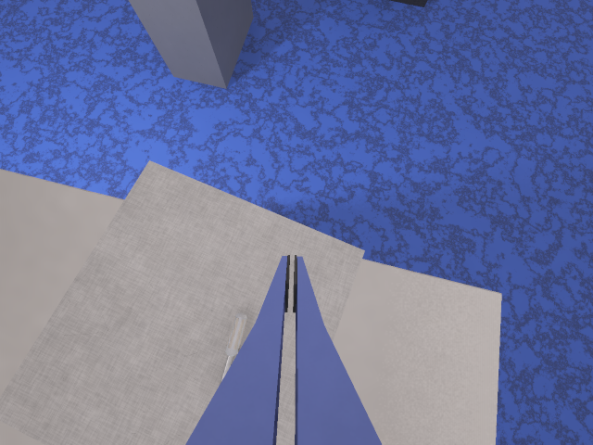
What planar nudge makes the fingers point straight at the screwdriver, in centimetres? left: 8.1, down: 19.5
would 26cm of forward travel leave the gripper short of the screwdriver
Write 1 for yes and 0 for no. 0
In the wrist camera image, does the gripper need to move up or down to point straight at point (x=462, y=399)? down
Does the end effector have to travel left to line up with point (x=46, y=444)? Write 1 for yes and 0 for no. 1
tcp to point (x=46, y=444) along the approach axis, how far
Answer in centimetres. 6.7
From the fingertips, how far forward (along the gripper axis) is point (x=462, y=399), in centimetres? 10.3
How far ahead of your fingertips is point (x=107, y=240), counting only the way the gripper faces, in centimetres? 21.4
